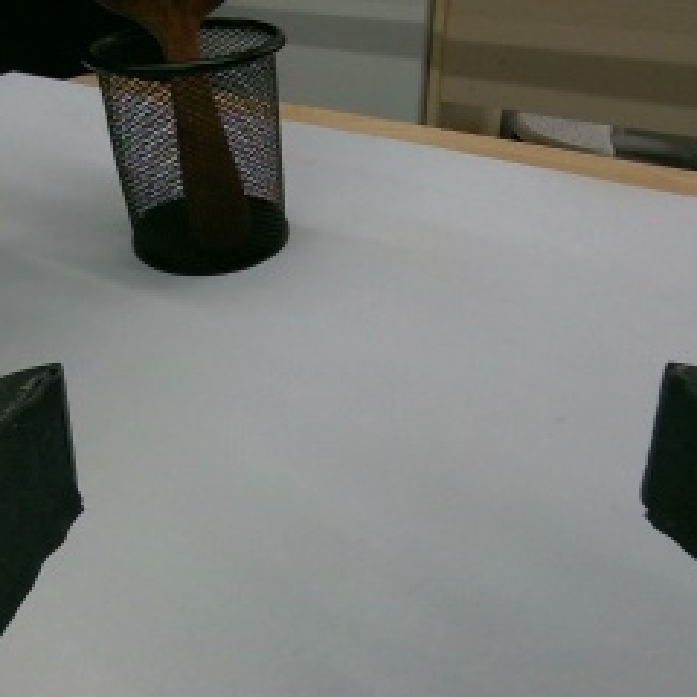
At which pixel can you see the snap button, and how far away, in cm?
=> The camera can't see the snap button from here.
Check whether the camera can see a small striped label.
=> no
Where in the image can you see the cup?
=> (259, 132)
